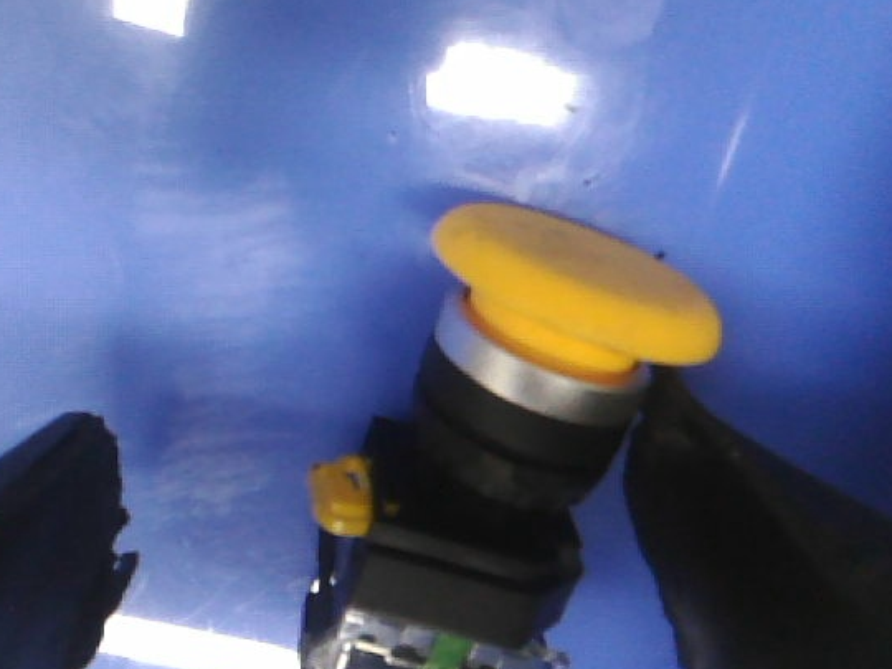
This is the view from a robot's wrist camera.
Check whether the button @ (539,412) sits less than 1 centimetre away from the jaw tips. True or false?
False
